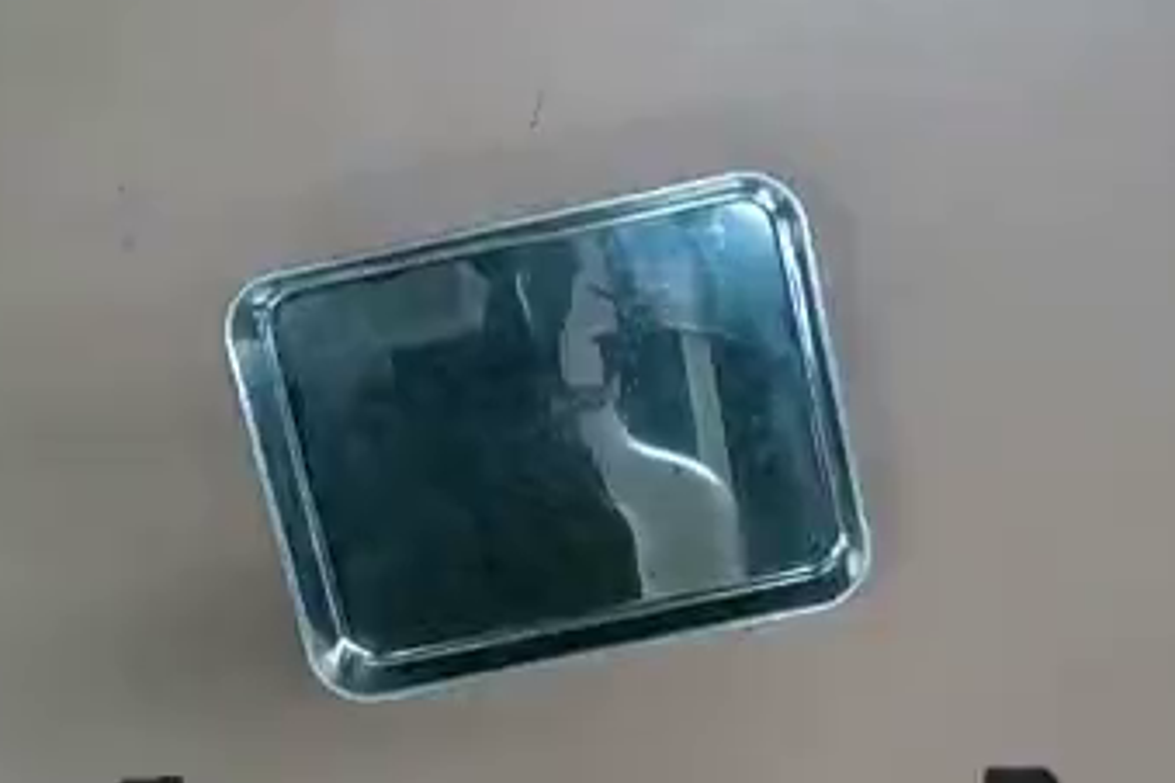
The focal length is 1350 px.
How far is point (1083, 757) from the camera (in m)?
0.644
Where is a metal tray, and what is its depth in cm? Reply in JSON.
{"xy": [549, 434], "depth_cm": 61.6}
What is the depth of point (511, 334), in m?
0.610
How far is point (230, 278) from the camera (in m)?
0.617
